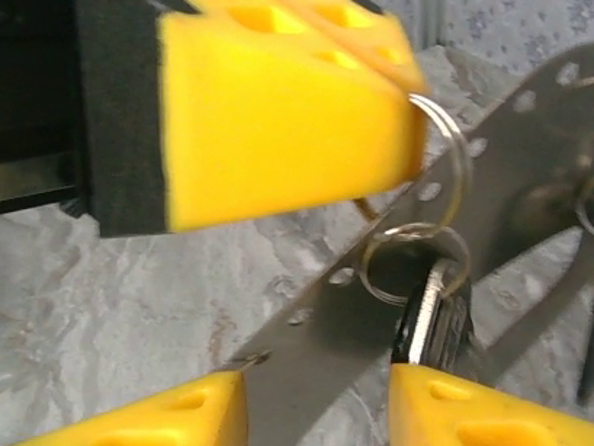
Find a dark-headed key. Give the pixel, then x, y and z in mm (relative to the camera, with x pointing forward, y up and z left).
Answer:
(429, 327), at (94, -17, -22)

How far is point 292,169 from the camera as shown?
84 millimetres

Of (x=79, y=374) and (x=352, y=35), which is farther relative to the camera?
(x=79, y=374)

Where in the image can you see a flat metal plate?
[527, 159]

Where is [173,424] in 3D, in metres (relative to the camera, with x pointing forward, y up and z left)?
(0.075, -0.026, 0.016)

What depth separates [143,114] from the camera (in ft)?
0.294

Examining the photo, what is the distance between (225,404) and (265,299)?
0.421 metres

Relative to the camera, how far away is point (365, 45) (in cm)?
9.1

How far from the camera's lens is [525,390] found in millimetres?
405

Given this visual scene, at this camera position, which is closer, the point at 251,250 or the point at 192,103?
the point at 192,103

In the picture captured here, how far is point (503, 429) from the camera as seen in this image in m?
0.073

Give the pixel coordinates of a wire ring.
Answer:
(443,143)

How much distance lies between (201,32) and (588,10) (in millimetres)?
703

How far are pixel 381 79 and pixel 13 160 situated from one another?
0.090 meters

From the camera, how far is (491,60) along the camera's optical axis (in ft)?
2.664

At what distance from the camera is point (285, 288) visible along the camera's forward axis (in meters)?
0.507

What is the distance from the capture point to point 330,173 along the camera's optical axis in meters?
0.084

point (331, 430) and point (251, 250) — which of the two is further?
point (251, 250)

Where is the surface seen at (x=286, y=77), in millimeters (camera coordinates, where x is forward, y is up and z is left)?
(79, 20, 1)

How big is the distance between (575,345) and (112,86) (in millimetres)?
425
